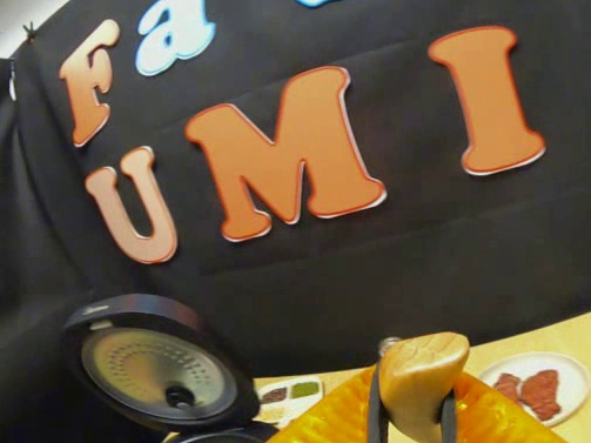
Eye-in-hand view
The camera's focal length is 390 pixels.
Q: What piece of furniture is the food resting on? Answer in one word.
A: Table
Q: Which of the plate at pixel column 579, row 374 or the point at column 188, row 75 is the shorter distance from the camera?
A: plate at pixel column 579, row 374
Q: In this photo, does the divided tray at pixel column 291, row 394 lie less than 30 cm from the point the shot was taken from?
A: no
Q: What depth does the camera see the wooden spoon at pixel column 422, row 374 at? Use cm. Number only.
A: 10.6
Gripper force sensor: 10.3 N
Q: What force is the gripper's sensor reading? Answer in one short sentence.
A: The gripper's force sensor reads 10.3 N.
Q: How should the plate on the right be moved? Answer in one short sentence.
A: Keep it level so that the food on it doesn't slide off.
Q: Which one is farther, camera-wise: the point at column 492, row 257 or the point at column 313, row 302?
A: point at column 313, row 302
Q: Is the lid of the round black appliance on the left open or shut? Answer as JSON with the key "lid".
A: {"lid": "open"}
